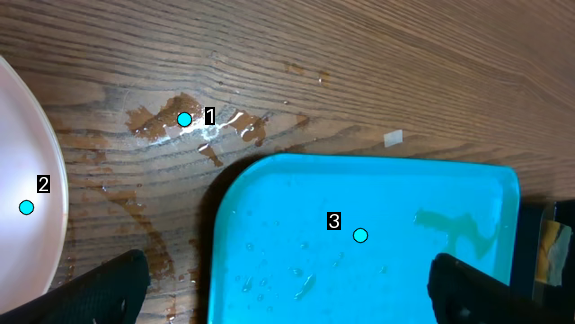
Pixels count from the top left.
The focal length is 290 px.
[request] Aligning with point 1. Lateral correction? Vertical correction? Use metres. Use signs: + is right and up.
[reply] [-0.062, 0.018]
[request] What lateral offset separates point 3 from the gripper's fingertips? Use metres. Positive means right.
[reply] 0.065
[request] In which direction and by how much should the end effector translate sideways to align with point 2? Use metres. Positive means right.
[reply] -0.120
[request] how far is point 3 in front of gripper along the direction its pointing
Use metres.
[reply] 0.134
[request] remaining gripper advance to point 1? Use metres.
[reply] 0.099
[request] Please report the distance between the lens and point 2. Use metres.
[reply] 0.133
